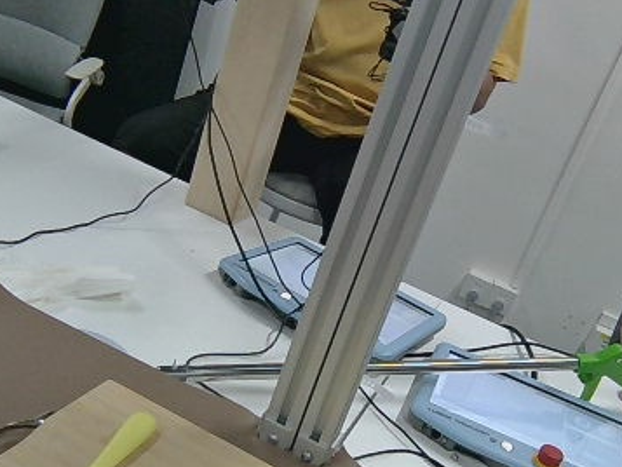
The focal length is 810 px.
How far does the camera sit from point column 110, row 276 in cm? A rough figure will do.
104

Work out how far point column 255, row 150 is from the camera's viewpoint. Use cm. A rough figure will do.
134

Who's closer to the camera, point column 551, row 361 or point column 356, row 110?
point column 551, row 361

What depth does the camera see point column 168, row 257 at in cm? A rough figure will do.
119

